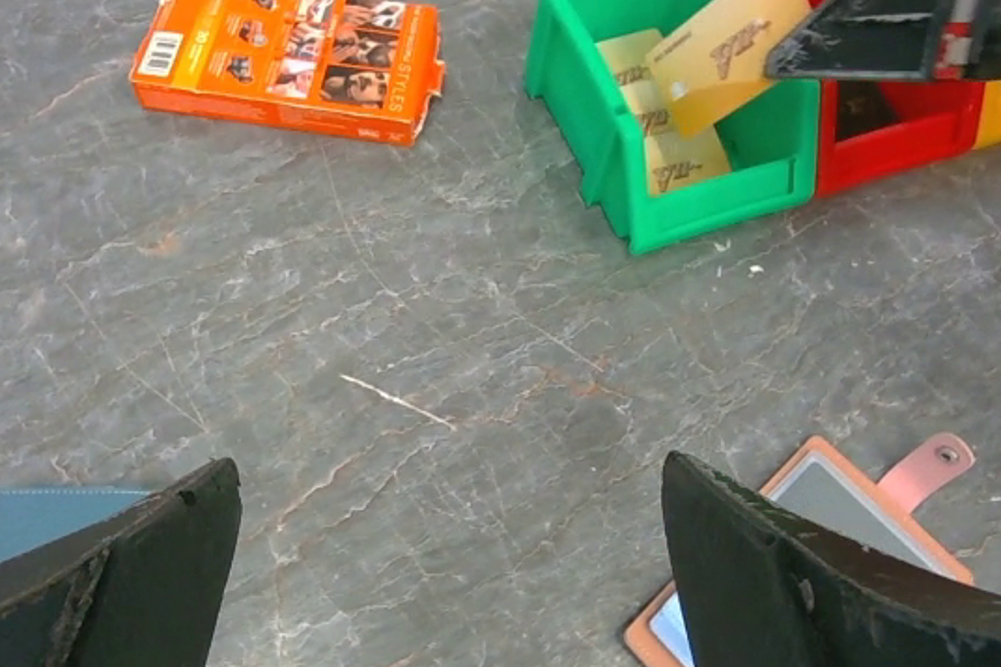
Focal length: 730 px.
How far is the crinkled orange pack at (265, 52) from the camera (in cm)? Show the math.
Physical size ≈ 18.6 cm
Edges: (146, 35), (442, 78)
Apparent size = √((442 − 146)² + (78 − 35)²) = 299 px
Depth = focal length × physical size ÷ apparent size = 730 × 18.6 ÷ 299 = 45.4 cm
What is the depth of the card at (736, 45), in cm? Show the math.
Physical size ≈ 5.3 cm
Edges: (706, 7), (769, 86)
Apparent size = √((769 − 706)² + (86 − 7)²) = 101 px
Depth = focal length × physical size ÷ apparent size = 730 × 5.3 ÷ 101 = 38.3 cm
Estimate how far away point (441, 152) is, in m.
0.46
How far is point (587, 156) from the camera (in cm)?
44.0
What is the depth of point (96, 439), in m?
0.38
